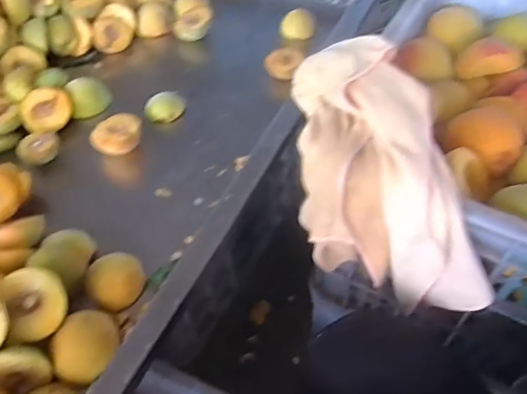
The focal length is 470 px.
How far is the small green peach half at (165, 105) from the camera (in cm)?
66.2
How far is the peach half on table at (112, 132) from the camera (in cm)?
62.5
